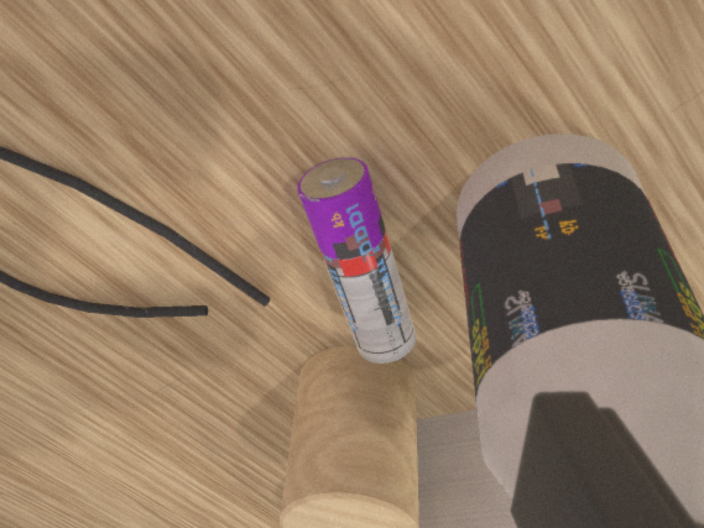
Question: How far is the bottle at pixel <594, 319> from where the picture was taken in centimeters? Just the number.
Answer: 13.6

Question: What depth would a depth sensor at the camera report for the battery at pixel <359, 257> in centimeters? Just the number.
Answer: 19.5

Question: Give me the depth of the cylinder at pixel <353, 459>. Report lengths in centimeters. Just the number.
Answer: 21.3

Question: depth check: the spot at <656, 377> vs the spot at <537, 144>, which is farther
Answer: spot at <537, 144>

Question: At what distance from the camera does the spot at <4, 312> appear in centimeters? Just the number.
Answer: 25.1

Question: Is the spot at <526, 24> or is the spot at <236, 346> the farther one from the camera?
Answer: spot at <236, 346>

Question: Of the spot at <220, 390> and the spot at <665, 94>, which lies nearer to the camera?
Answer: spot at <665, 94>

